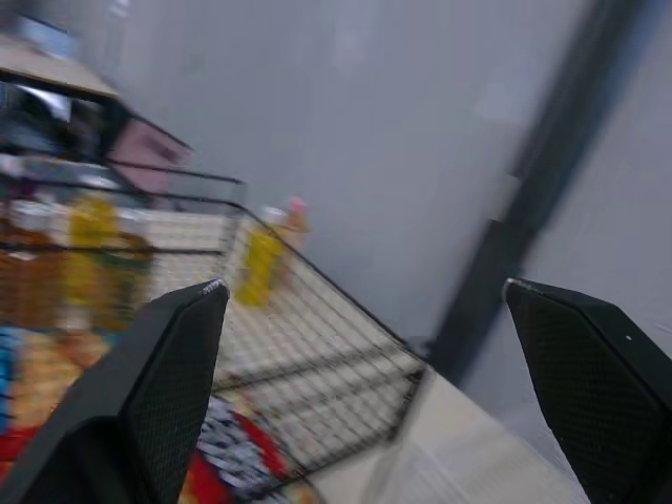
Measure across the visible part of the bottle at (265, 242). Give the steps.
Real size ≈ 15.8 cm
Edge pixels: (252, 305), (273, 208)
Size in the image = √((273 − 252)² + (305 − 208)²) = 99 px
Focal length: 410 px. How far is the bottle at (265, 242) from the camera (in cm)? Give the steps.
Depth = focal length × real size / size in the image = 410 × 15.8 / 99 = 65.4 cm
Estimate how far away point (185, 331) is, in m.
0.07
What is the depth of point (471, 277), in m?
0.71
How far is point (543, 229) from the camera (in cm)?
62.8
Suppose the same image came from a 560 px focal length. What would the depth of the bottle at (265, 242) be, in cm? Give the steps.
Depth = focal length × real size / size in the image = 560 × 15.8 / 99 = 89.4 cm
